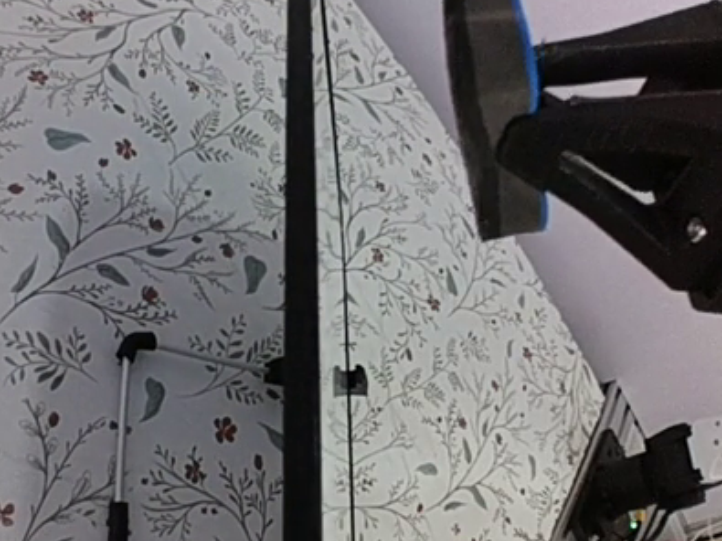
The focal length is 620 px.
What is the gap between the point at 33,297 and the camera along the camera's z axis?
0.305 m

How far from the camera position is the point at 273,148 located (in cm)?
51.7

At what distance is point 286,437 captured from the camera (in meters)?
0.093

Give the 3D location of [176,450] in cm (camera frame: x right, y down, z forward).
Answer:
(-10.2, 10.1, 32.7)

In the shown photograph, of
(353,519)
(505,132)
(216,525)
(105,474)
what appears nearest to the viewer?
(505,132)

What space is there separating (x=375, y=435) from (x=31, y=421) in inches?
9.80

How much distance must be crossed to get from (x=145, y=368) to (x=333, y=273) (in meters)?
0.195

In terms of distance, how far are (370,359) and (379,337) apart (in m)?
0.026

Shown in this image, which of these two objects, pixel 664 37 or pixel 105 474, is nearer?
pixel 664 37

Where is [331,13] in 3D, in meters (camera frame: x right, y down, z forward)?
(-0.032, -0.320, 0.733)

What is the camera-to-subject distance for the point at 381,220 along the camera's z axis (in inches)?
22.99

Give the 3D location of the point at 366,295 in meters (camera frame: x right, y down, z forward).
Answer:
(0.004, 0.020, 0.514)

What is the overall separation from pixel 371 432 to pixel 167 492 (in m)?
0.175

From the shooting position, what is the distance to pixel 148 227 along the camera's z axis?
385mm

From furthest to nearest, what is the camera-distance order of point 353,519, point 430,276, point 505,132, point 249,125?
point 430,276, point 249,125, point 353,519, point 505,132

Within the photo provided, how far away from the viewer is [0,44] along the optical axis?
1.171 feet

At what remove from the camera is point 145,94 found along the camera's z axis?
43.6cm

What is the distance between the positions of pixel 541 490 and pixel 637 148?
511 mm

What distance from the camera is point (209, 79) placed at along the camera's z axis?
49.9cm

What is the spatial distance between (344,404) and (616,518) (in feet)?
1.258

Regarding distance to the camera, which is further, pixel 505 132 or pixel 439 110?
pixel 439 110

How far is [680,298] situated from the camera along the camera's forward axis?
0.744 meters

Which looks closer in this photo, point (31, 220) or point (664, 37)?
point (664, 37)
